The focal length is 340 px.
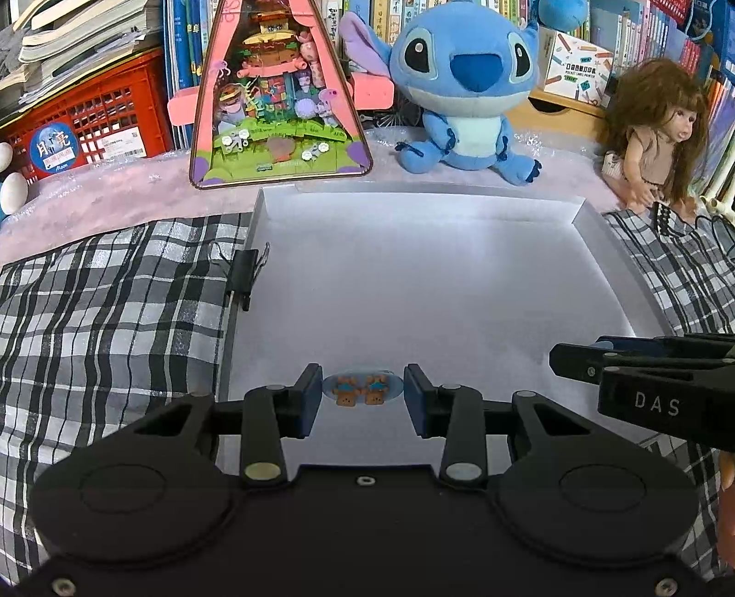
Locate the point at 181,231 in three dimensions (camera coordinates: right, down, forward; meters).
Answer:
(-0.151, -0.049, 0.251)

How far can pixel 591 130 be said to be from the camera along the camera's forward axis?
1.289 feet

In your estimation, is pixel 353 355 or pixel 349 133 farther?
pixel 349 133

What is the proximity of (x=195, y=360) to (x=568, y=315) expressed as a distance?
0.254 metres

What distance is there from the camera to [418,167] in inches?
12.81

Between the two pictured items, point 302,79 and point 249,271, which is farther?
point 302,79

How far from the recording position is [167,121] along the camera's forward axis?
33.1 cm

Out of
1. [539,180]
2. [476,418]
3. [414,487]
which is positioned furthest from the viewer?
[539,180]

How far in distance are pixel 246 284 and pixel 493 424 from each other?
0.149 m

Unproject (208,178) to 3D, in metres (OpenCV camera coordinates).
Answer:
(-0.155, -0.111, 0.301)

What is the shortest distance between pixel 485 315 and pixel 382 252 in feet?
0.280

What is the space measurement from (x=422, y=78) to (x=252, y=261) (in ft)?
0.727

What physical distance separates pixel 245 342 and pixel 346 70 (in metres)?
0.279

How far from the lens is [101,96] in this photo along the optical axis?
260mm

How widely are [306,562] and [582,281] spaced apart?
0.931ft

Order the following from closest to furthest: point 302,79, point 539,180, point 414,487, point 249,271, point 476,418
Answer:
point 414,487, point 476,418, point 249,271, point 302,79, point 539,180

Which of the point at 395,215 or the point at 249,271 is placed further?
the point at 395,215

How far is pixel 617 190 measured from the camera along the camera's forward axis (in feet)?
1.180

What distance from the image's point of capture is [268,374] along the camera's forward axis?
0.181m

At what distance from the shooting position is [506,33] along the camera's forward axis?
0.729ft

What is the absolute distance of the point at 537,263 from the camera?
0.251m

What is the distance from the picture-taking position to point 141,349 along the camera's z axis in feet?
0.579

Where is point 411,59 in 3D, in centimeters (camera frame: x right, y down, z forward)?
(4.1, -20.8, 25.6)
